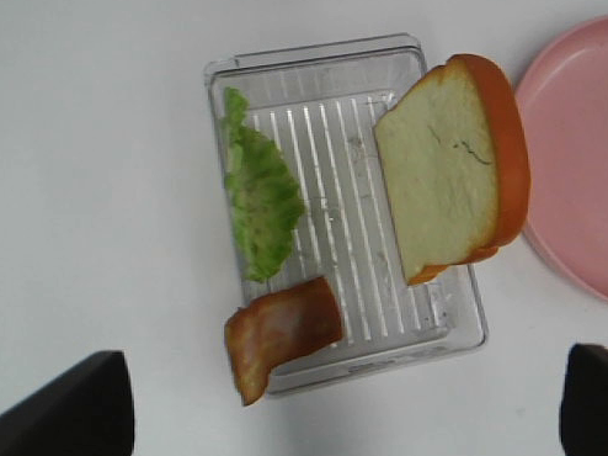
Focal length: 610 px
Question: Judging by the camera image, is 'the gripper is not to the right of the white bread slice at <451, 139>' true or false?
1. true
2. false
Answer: 1

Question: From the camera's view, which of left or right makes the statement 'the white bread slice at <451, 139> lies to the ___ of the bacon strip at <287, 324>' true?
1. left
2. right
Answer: 2

